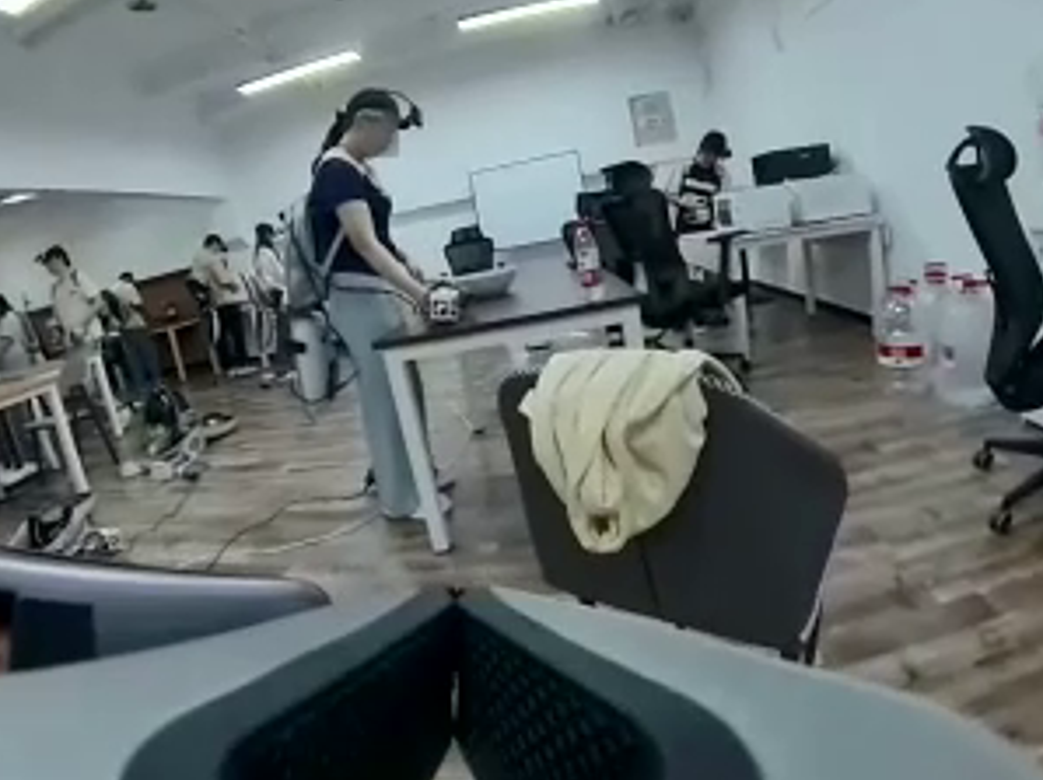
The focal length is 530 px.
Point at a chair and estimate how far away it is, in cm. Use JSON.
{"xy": [743, 515], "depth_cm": 48.6}
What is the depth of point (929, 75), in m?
1.887
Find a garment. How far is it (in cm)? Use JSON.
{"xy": [624, 431], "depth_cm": 44.8}
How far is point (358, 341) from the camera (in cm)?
172.7
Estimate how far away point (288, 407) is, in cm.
379.7
